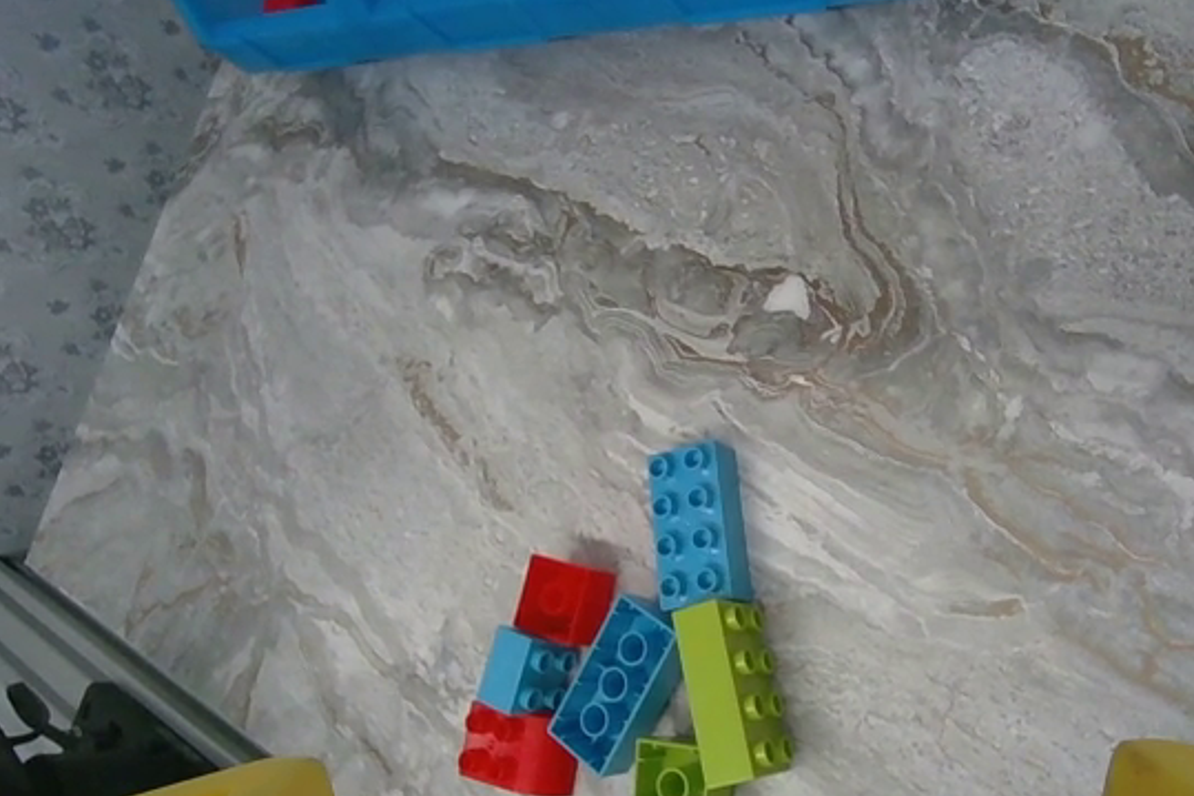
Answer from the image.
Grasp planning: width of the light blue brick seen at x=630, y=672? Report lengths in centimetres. 3.8
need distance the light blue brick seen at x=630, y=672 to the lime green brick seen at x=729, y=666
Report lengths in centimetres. 5.0
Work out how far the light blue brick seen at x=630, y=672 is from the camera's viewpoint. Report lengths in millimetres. 337
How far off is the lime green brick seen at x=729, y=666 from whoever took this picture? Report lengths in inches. 12.0
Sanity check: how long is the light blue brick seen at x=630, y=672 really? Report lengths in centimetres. 6.6
